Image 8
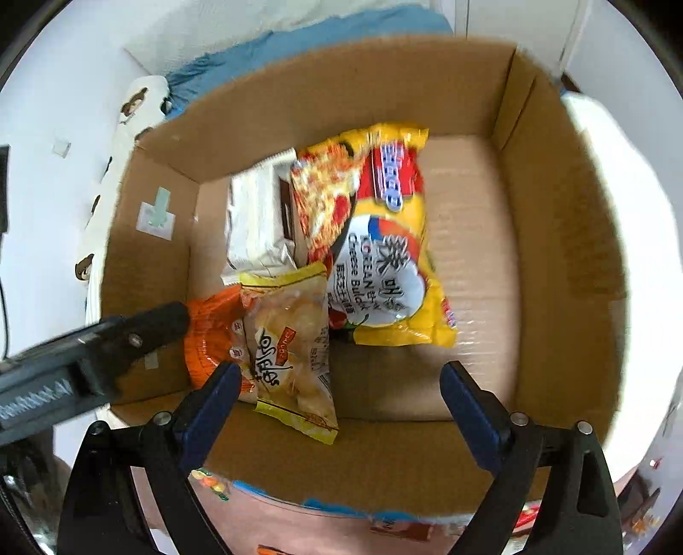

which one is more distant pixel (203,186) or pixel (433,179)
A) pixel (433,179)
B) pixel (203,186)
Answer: B
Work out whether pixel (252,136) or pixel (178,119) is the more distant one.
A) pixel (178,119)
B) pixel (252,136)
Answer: B
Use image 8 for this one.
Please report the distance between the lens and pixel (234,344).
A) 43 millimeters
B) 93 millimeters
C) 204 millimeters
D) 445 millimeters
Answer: C
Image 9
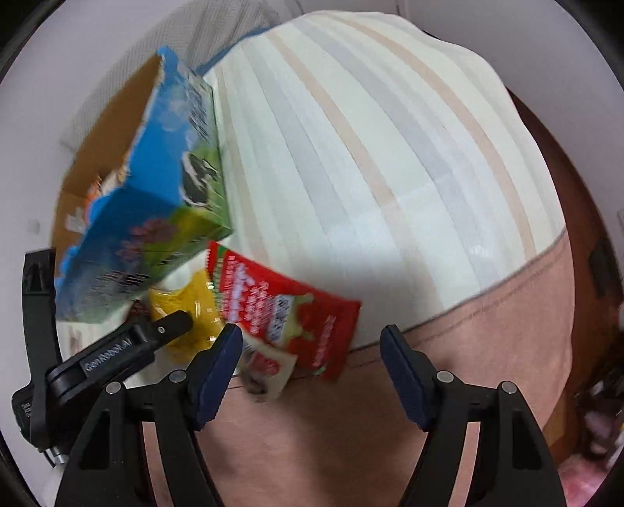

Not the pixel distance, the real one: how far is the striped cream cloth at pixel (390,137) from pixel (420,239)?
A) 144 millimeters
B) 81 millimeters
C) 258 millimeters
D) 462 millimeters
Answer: B
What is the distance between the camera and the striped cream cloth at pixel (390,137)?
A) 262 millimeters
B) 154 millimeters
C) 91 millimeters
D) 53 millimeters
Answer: B
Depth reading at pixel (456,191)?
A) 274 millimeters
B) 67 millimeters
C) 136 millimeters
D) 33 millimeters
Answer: C
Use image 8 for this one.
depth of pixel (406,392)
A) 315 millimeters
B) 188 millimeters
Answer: B
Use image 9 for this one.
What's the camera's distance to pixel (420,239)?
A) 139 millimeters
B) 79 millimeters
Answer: A
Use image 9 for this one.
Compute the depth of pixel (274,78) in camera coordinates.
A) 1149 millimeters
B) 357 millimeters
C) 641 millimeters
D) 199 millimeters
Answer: D
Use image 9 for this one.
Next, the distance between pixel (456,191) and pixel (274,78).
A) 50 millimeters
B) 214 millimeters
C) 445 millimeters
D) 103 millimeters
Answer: B
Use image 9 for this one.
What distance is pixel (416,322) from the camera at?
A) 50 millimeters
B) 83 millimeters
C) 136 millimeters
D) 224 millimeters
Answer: C
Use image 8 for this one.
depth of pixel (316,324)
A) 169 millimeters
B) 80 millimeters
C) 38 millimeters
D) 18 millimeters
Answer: A
